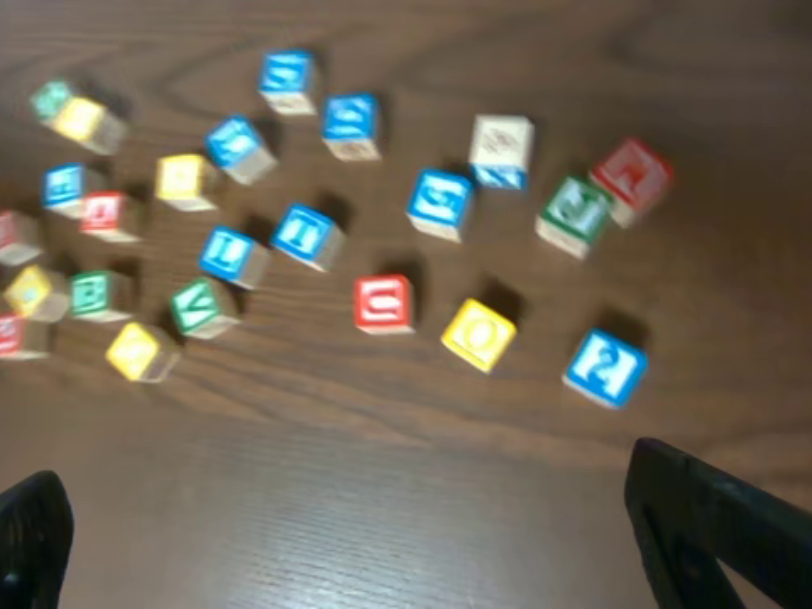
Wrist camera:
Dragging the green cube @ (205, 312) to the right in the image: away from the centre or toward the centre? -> Toward the centre.
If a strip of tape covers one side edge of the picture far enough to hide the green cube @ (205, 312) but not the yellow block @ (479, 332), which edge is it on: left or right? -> Left.
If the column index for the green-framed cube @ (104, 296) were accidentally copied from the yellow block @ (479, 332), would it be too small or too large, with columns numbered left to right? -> Too large.
